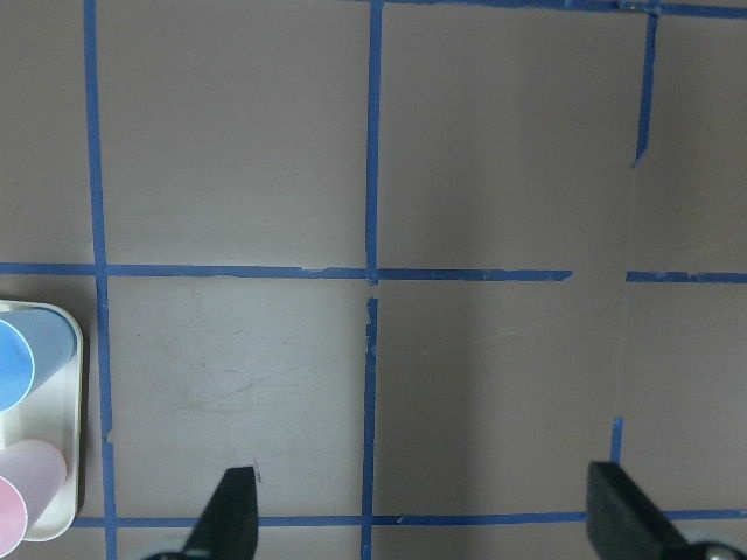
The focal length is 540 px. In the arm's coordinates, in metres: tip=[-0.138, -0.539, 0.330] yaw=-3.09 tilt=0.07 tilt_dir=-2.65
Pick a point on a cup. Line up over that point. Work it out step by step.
Cup: at (37, 337)
Where the gripper would land: (370, 314)
Error right in the image ≈ -0.260 m
Error up in the image ≈ -0.001 m
Image right, in the arm's axes = (cos(yaw), sin(yaw)) = (cos(-3.09), sin(-3.09)) = (-0.999, -0.052)
Image up, in the arm's axes = (-sin(yaw), cos(yaw)) = (0.052, -0.999)
Move = error right × image right + error up × image up = -0.260 × (-0.999, -0.052) + (-0.001) × (0.052, -0.999) = (0.260, 0.015) m
Goal = tip + move = (-0.138, -0.539) + (0.260, 0.015) = (0.122, -0.524) m
Distance to move = √(0.260² + 0.015²) = 0.260 m
Already lined up (within 0.02 m)? 0.260 ≥ 0.02, so no
